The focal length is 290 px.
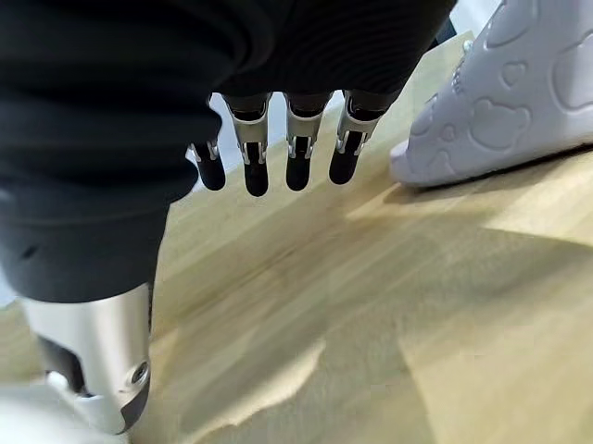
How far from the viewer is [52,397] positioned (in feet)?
0.319

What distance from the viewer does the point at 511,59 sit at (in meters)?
0.113

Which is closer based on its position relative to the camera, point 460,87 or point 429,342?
point 429,342

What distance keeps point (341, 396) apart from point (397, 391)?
0.014 metres

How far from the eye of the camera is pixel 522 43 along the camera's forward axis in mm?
108

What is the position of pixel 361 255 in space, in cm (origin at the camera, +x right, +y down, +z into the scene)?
(3.5, 0.9, 12.9)

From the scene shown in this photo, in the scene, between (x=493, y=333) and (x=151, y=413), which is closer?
(x=493, y=333)

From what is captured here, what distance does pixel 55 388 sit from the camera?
68 millimetres

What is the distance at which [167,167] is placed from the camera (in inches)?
2.21

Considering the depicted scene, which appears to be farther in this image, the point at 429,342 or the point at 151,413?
the point at 151,413

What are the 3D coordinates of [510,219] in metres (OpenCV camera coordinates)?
(0.077, -0.006, 0.099)

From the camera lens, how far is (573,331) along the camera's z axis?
61 mm

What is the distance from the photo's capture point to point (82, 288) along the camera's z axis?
0.188 ft

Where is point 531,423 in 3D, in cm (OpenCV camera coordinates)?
(4.5, 3.4, 5.2)

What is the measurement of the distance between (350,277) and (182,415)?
0.256 feet

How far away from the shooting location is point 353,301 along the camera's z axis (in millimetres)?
104

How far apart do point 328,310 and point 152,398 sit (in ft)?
0.256

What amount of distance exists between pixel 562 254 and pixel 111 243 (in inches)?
4.27

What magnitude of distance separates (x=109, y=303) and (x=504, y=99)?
155 millimetres

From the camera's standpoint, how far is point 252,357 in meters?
0.106

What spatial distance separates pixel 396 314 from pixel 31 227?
0.090 m
